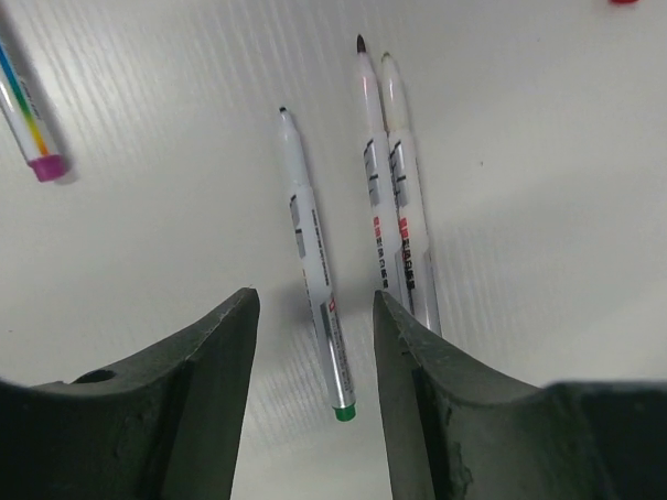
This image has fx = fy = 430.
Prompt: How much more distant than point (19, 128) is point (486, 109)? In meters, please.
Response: about 0.025 meters

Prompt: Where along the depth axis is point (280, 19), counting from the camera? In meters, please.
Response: about 0.157 meters

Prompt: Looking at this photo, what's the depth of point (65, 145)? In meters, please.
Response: about 0.157 meters

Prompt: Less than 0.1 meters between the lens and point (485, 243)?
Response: no

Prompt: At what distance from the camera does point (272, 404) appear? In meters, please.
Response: about 0.187 meters

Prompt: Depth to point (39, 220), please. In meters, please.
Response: about 0.161 meters

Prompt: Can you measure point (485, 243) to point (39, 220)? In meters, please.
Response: about 0.177 meters

